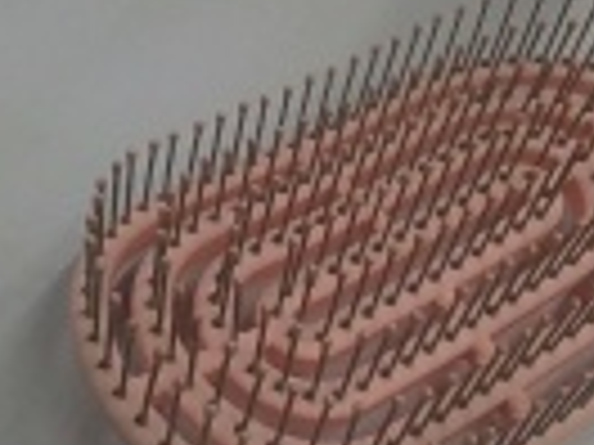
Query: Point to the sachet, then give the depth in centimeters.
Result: Sachet not found
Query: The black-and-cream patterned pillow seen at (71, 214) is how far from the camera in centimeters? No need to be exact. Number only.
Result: No black-and-cream patterned pillow visible
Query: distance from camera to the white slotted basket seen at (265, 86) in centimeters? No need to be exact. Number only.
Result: No white slotted basket in this image
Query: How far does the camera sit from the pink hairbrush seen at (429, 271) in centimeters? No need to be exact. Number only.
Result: 17
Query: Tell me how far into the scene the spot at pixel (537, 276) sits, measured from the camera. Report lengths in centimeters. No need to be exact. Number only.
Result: 17
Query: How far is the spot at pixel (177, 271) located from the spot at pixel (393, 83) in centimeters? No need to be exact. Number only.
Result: 7
